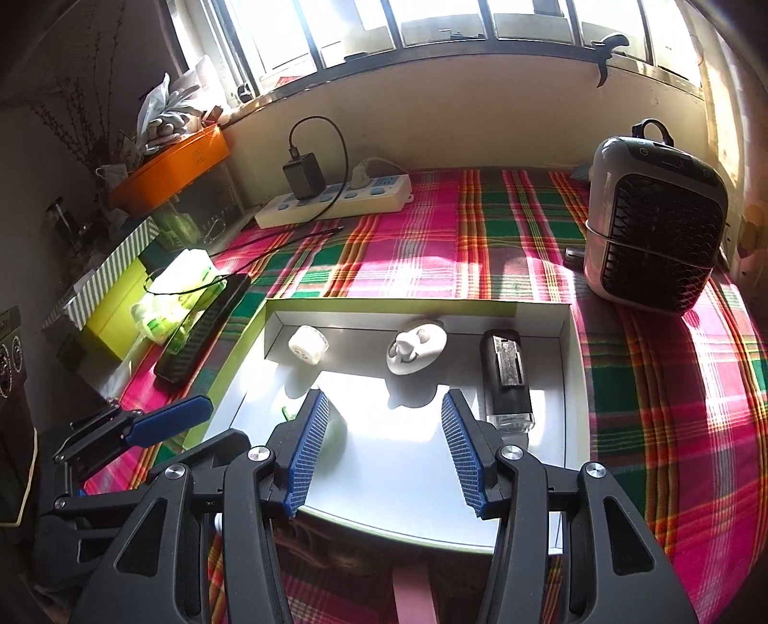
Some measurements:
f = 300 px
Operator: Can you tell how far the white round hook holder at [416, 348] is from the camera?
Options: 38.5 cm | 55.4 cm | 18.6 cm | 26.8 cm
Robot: 18.6 cm
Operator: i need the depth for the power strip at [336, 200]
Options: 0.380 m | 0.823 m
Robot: 0.380 m
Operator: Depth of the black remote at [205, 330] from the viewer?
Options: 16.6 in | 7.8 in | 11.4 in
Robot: 11.4 in
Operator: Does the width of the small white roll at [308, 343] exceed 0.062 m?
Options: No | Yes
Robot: No
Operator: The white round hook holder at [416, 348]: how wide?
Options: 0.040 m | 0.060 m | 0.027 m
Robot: 0.027 m
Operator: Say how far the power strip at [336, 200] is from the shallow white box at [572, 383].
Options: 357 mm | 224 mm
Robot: 357 mm
